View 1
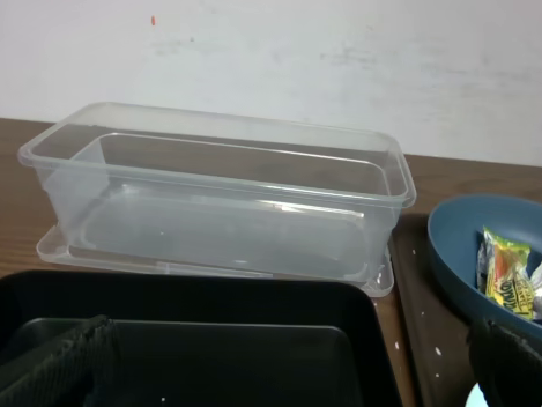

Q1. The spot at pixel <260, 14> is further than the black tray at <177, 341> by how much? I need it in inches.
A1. My estimate is 9.4 inches.

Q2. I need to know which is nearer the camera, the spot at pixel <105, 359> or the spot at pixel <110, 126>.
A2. Going with the spot at pixel <105, 359>.

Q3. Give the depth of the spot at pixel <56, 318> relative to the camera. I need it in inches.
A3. It's roughly 11.5 inches from the lens.

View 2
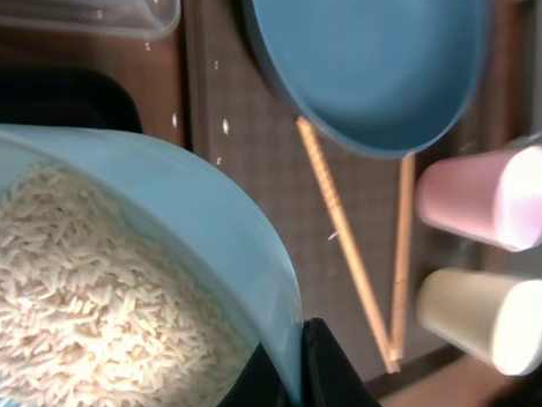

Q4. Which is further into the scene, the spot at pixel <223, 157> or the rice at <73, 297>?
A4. The spot at pixel <223, 157> is deeper.

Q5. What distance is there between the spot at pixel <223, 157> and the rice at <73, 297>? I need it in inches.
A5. The distance is about 5.1 inches.

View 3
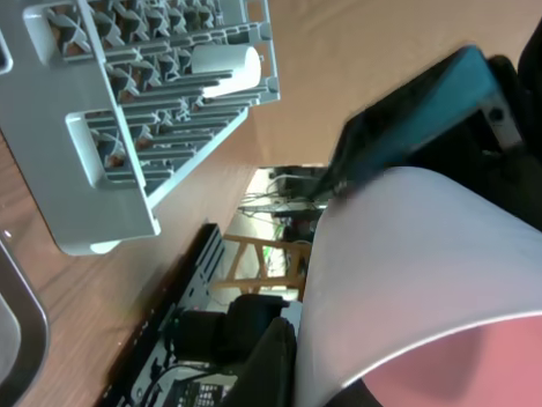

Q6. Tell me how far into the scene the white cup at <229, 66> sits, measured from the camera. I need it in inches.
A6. 21.1 inches from the camera.

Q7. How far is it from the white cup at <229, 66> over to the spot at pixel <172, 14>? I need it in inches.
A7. Around 3.9 inches.

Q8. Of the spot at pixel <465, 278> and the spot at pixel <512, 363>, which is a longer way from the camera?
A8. The spot at pixel <512, 363> is the farther one.

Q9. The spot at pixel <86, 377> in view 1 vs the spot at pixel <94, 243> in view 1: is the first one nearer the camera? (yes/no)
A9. yes

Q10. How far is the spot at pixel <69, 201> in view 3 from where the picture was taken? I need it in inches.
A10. Its depth is about 12.6 inches.

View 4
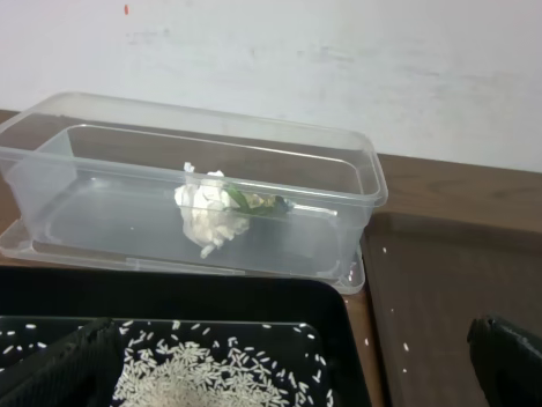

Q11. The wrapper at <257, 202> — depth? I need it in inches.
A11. Depth: 11.8 inches.

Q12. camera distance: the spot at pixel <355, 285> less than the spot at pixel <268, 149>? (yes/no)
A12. yes

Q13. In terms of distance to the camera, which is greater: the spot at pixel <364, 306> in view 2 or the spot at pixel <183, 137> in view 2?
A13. The spot at pixel <364, 306> in view 2 is further away.

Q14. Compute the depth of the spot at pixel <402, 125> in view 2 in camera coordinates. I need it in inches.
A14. The spot at pixel <402, 125> in view 2 sits about 11.0 inches away.

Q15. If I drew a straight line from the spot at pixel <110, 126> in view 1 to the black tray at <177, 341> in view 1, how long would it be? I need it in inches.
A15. About 9.6 inches.

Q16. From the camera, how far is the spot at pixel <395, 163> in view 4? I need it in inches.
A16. The camera is 23.4 inches from the spot at pixel <395, 163> in view 4.

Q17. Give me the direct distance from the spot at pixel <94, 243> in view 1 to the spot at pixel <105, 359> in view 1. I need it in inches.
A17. approx 11.4 inches

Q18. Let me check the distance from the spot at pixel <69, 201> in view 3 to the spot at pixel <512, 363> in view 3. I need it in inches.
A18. Best guess: 12.8 inches.

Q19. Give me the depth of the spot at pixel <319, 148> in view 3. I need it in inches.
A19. 35.1 inches or so.

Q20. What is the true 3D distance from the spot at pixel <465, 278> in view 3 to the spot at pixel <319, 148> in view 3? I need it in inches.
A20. About 33.3 inches.

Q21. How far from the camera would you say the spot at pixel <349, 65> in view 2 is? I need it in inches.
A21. Close to 11.0 inches.

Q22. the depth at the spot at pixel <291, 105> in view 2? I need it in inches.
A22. It's roughly 9.1 inches from the lens.

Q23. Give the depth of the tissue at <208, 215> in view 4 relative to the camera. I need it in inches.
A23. Its depth is about 12.3 inches.

